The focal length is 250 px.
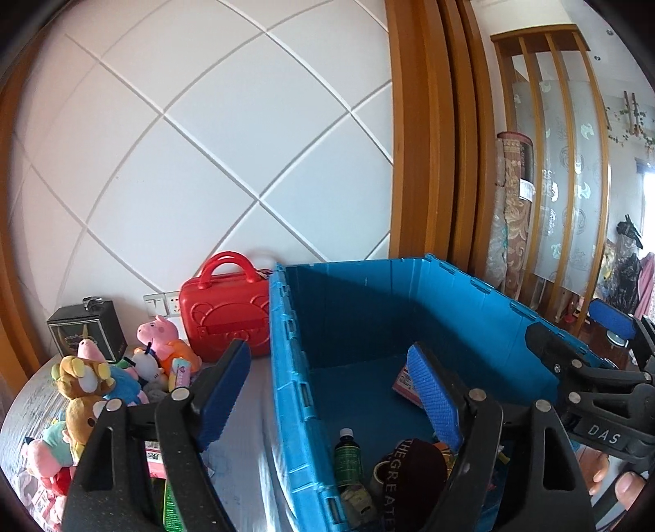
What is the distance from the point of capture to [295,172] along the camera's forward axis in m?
0.706

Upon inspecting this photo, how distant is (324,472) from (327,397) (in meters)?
0.452

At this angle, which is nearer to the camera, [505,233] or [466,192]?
[466,192]

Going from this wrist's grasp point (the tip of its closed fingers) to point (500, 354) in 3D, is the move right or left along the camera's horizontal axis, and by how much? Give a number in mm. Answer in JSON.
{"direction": "right", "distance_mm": 321}

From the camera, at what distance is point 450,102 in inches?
24.81

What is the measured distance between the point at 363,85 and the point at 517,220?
0.895 metres

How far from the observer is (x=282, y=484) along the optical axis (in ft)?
1.062

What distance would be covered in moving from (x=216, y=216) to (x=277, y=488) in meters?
0.689

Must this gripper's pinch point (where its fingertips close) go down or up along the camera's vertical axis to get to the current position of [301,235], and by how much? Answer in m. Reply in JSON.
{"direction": "up", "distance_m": 0.164}

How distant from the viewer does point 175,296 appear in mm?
682

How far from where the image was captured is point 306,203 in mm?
751

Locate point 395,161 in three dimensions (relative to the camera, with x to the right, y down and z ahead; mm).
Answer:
(223, -369, 730)

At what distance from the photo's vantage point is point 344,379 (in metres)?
0.607

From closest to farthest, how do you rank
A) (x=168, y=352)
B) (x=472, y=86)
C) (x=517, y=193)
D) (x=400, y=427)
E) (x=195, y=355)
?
1. (x=400, y=427)
2. (x=168, y=352)
3. (x=195, y=355)
4. (x=472, y=86)
5. (x=517, y=193)

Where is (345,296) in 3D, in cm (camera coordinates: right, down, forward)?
(4.7, 4.9, 60.7)

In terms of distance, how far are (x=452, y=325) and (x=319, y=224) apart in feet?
1.632

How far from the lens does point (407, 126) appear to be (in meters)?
0.657

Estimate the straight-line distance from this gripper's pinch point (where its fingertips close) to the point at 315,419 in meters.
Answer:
0.090

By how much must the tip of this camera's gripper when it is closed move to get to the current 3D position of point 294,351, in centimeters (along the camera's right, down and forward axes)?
(-3.3, 4.5, 12.6)

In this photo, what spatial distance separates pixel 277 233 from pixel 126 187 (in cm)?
50.5

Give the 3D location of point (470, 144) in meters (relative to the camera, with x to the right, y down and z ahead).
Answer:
(0.530, -0.483, 0.718)

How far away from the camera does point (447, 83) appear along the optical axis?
1.974ft

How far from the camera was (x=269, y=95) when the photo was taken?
0.592 metres

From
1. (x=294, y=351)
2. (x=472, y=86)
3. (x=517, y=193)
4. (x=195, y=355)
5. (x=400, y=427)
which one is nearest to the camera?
(x=294, y=351)

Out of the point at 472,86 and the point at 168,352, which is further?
the point at 472,86

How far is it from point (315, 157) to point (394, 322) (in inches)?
21.12

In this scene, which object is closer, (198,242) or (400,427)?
(400,427)
